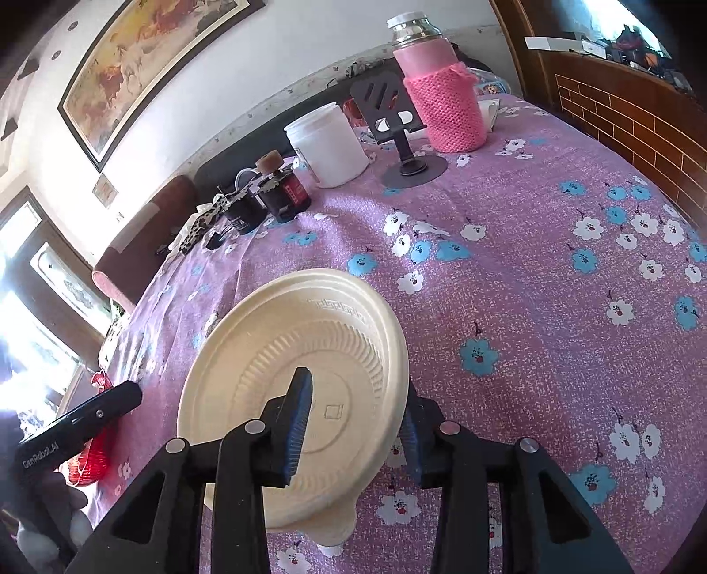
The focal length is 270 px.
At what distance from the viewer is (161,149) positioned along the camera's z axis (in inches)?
55.29

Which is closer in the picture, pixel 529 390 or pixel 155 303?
pixel 529 390

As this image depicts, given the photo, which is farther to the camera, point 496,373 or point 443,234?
point 443,234

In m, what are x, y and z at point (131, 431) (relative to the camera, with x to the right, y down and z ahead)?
(-0.276, 0.161, 0.232)

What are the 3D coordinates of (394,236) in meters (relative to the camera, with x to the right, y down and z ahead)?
(0.037, -0.055, 0.215)

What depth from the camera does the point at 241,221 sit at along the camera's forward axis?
386 millimetres

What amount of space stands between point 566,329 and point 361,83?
0.303 metres

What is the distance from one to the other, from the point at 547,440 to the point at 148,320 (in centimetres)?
56.0

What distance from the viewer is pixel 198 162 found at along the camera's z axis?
4.984 ft

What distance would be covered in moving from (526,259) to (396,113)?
8.32 inches

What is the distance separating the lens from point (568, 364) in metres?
0.102

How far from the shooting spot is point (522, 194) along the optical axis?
184mm

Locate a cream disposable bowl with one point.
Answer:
[283, 380]

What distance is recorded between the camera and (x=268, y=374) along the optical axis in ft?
0.539

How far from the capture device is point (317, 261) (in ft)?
0.827

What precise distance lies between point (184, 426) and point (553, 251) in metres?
0.261

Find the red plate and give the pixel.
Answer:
(95, 446)

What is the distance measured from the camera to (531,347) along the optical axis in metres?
0.118

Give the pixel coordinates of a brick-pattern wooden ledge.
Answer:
(641,115)

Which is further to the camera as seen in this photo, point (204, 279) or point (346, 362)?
point (204, 279)
